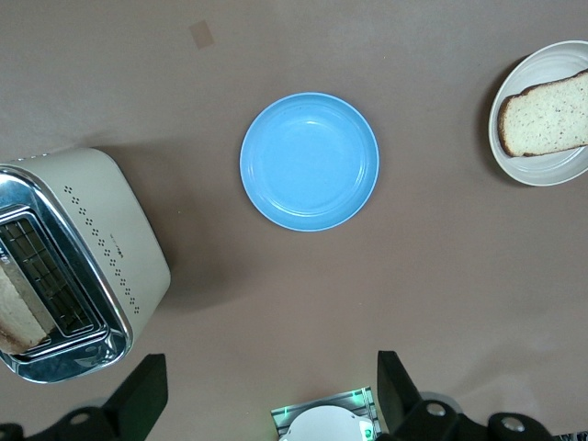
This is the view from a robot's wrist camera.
The slice @ (542,119) or the toaster, farther from camera?
A) the slice
B) the toaster
Answer: A)
Determine the physical width of the blue plate.
A) 19.8 centimeters
B) 10.8 centimeters
Answer: A)
Length of the straight line joining the slice @ (542,119) and the toaster @ (84,271)?
A) 62.9 centimeters
B) 122.0 centimeters
Answer: A)
